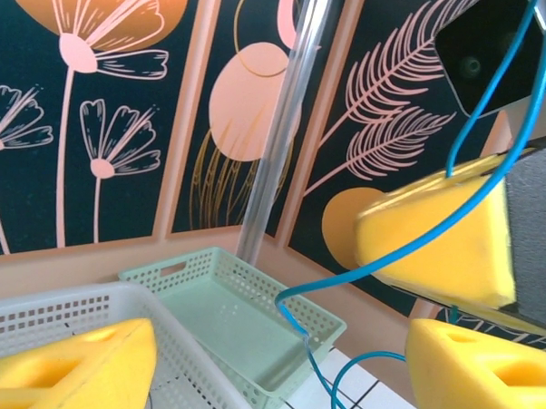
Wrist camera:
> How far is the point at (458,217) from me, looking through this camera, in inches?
Relative to the camera, the point at (458,217) sits at a depth of 3.4 inches.
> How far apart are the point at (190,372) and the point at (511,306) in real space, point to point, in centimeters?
The real-world distance between the point at (190,372) and the point at (511,306) is approximately 43.9 centimeters.
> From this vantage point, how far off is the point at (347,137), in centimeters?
The camera is separated from the point at (347,137) by 74.2 centimeters.
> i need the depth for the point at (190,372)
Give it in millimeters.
The estimated depth of the point at (190,372) from the camera is 449 millimeters.
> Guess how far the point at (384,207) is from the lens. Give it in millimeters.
Measured from the camera, the point at (384,207) is 102 millimeters away.
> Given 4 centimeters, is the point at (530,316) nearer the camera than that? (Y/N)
N.
